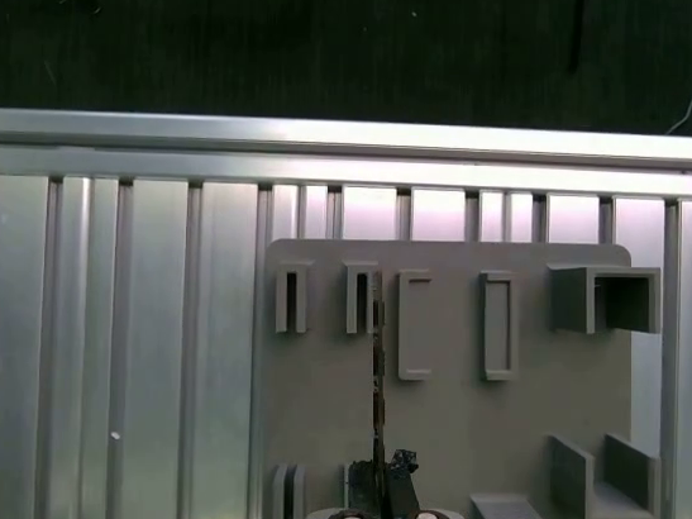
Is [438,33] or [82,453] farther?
[438,33]

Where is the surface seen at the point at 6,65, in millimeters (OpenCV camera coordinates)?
(-741, -424, 1095)

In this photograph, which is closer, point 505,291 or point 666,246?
point 505,291

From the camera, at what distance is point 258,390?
28.0 centimetres

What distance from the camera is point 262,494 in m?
0.279

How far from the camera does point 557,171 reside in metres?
0.292

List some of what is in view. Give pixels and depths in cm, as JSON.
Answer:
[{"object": "gray slotted tray", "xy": [449, 406], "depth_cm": 27.8}]

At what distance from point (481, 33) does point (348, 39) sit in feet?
0.984

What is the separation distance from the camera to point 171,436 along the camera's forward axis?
0.911ft

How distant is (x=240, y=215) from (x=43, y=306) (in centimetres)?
12.2

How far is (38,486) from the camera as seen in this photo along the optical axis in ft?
0.902

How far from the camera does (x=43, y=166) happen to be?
0.282m

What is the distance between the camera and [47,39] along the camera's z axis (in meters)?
1.101

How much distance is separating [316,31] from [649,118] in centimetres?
78.1

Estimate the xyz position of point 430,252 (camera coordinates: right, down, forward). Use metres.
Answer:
(0.047, -0.004, 0.281)

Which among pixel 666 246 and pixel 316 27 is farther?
pixel 316 27

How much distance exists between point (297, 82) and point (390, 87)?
0.668 feet

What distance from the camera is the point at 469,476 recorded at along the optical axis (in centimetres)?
27.6
